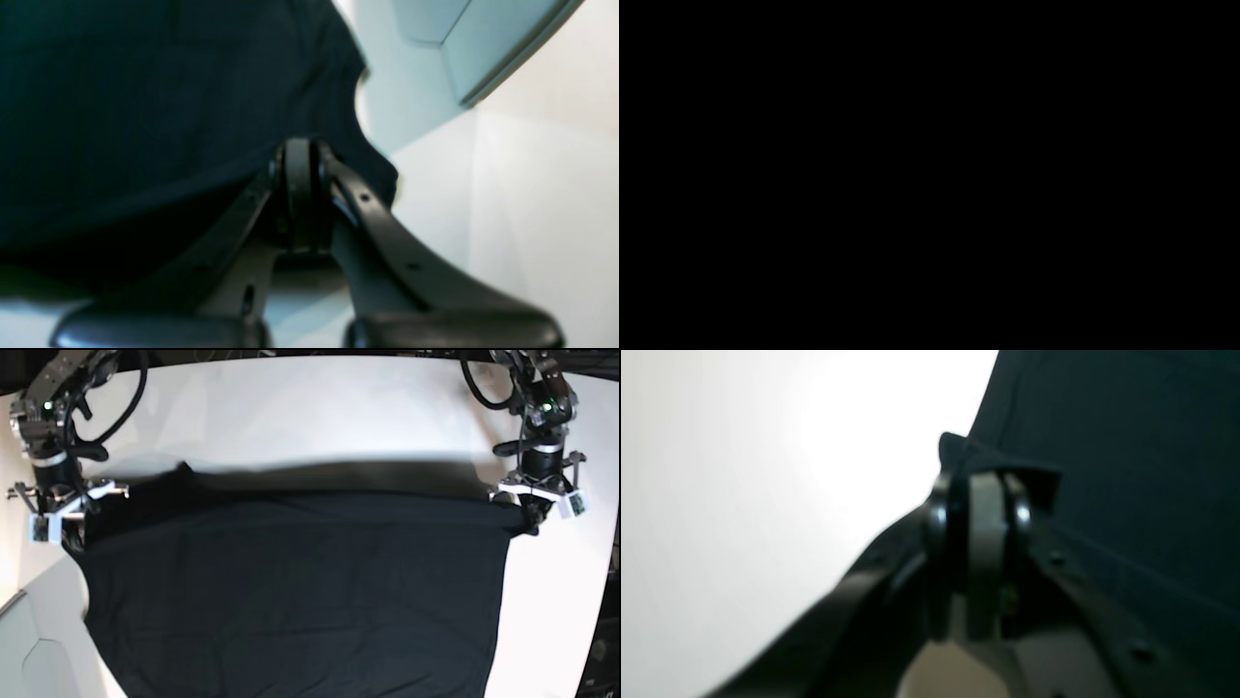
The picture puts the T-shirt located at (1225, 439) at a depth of 0.256 m.
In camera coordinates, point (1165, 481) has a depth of 0.245 m.
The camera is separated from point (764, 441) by 0.266 m.
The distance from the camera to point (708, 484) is 0.255 m.
